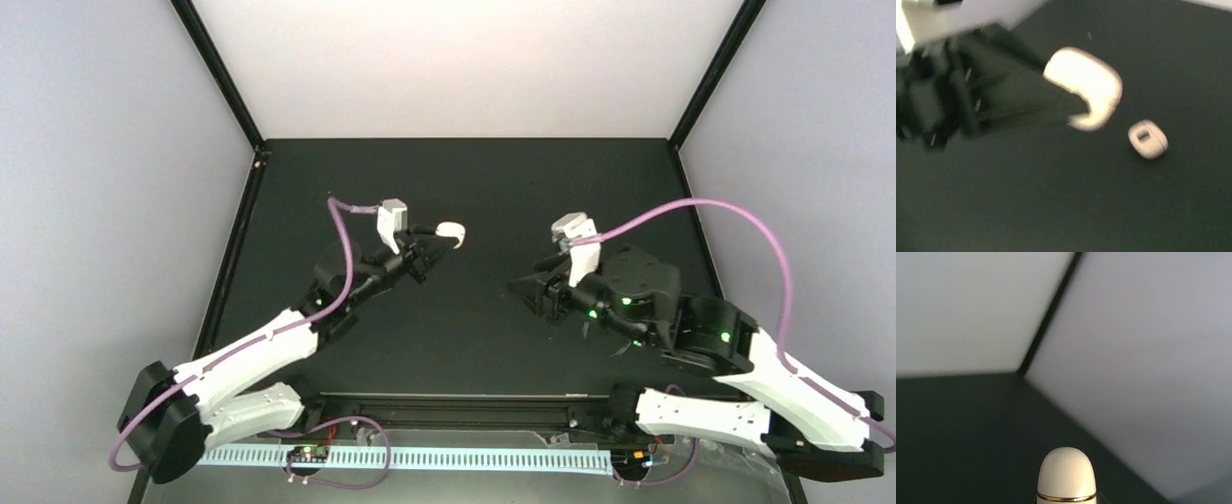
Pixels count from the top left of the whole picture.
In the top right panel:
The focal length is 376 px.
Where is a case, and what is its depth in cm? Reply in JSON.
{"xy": [1086, 84], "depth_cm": 24.1}
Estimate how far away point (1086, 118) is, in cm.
24.7
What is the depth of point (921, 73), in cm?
22.6
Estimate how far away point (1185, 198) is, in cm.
48.4
